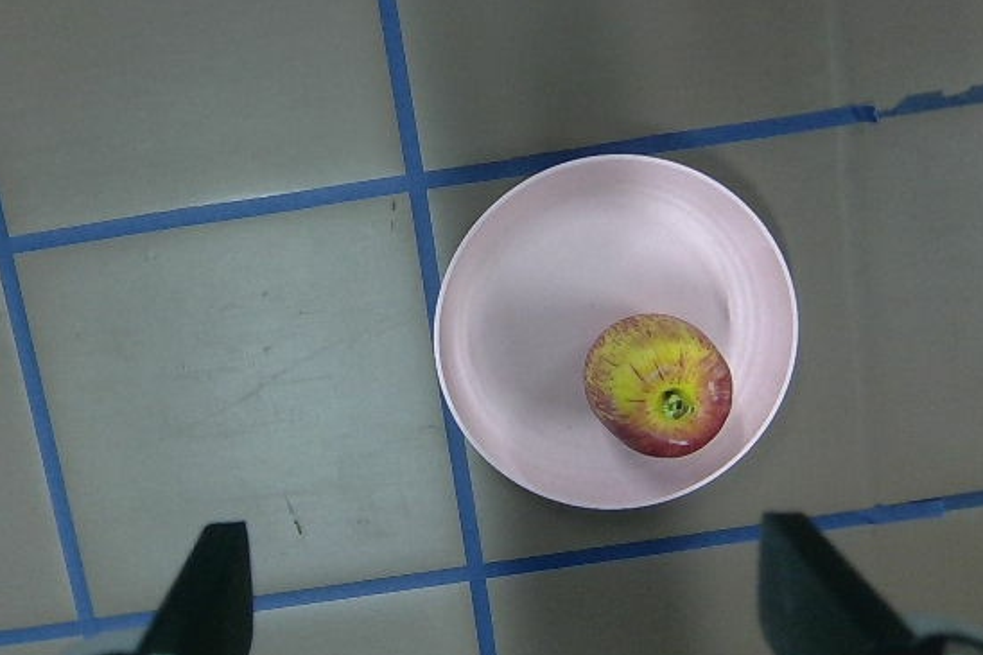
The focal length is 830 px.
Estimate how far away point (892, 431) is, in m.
0.490
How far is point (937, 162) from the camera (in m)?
0.467
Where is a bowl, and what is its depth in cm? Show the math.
Position in the image: (598, 241)
Opposite edges: (434, 331), (797, 331)
Size in pixels = 797 - 434 = 363 px
True size: about 19.9 cm
Depth = focal length * true size / size in pixels = 830 * 19.9 / 363 = 45.5 cm
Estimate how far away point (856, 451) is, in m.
0.492
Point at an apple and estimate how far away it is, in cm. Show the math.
Position in the image: (657, 379)
Opposite edges: (605, 331), (711, 437)
Size in pixels = sqrt((711 - 605)^2 + (437 - 331)^2) = 150 px
True size: about 7.4 cm
Depth = focal length * true size / size in pixels = 830 * 7.4 / 150 = 40.9 cm
